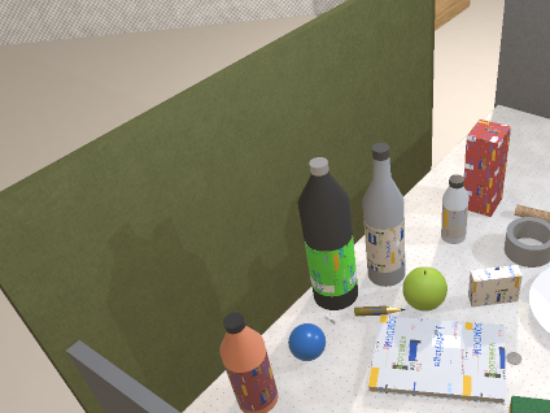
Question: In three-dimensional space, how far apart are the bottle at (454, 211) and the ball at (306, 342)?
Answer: 40.7 cm

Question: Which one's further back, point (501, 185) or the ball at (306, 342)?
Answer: point (501, 185)

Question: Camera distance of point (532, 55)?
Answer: 145.9 cm

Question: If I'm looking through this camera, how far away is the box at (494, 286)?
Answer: 102.9 cm

